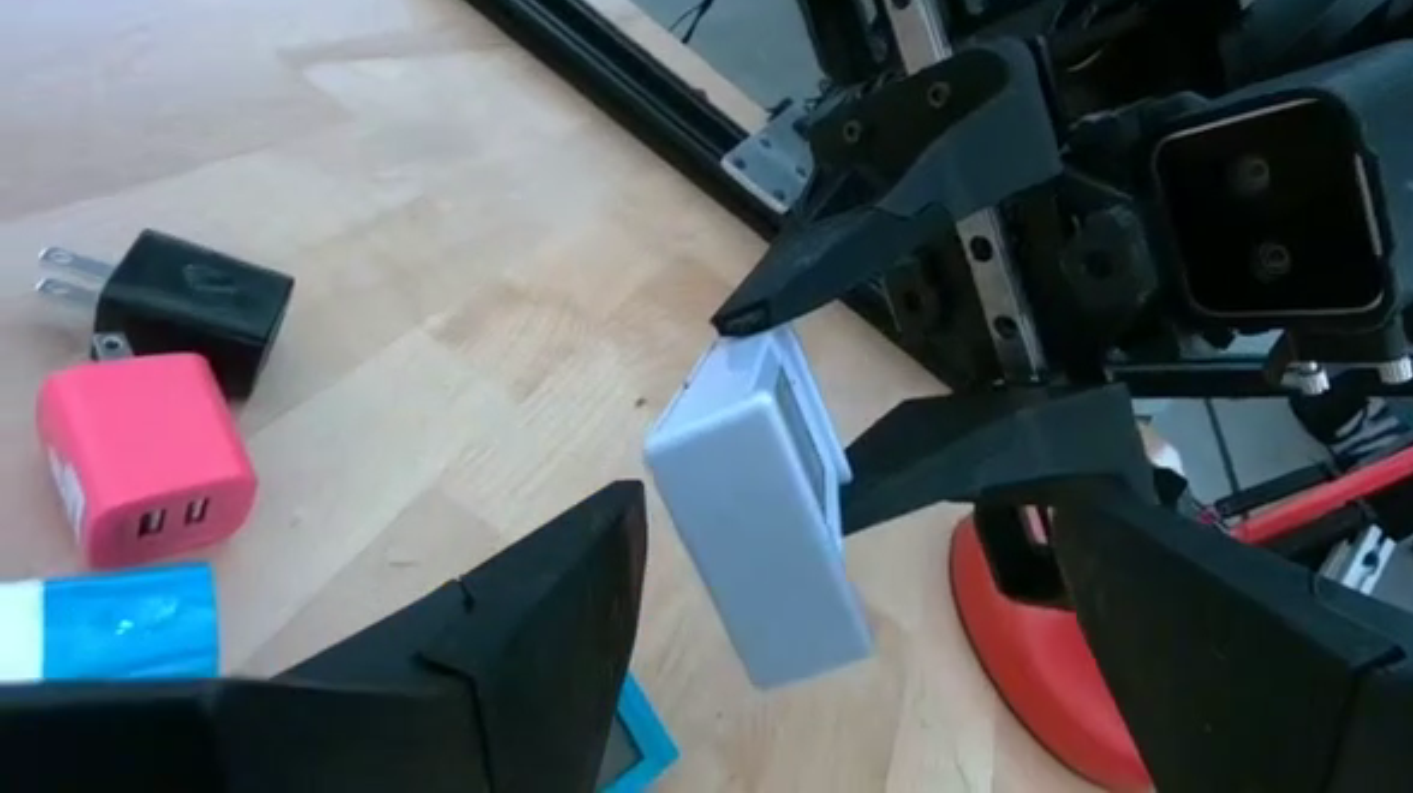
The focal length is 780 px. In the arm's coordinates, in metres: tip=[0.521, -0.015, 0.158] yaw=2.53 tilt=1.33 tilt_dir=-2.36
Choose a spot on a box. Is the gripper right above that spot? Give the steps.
Box: pixel (758, 517)
Spot straight below the gripper: (838, 512)
Gap right in the image ≈ -0.017 m
Gap up in the image ≈ -0.014 m
Image right, in the arm's axes = (cos(yaw), sin(yaw)) = (cos(2.53), sin(2.53)) = (-0.819, 0.574)
Image up, in the arm's axes = (-sin(yaw), cos(yaw)) = (-0.574, -0.819)
Move = gap right × image right + gap up × image up = -0.017 × (-0.819, 0.574) + (-0.014) × (-0.574, -0.819) = (0.022, 0.002) m
Target = tip + move = (0.521, -0.015) + (0.022, 0.002) = (0.543, -0.013) m
Length of the move = √(0.022² + 0.002²) = 0.022 m
Lined up (within 0.02 m)? 0.022 ≥ 0.02, so no
